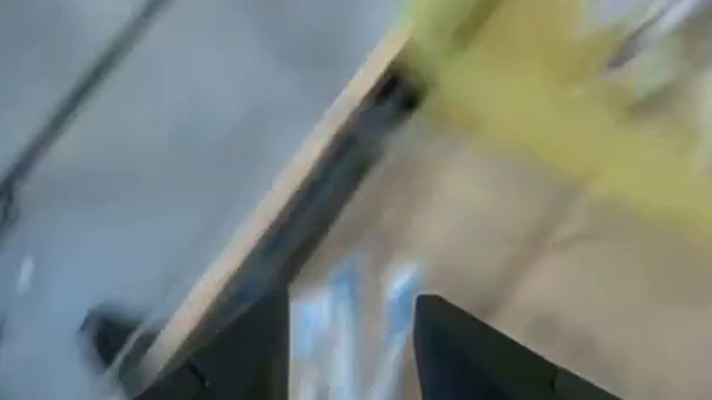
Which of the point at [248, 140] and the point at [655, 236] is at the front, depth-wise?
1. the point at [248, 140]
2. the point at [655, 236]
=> 2
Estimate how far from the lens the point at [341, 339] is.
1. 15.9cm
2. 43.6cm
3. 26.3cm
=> 3
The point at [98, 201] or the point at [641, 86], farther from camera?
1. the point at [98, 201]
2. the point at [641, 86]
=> 1
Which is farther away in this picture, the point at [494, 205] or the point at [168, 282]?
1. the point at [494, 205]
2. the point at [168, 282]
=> 2
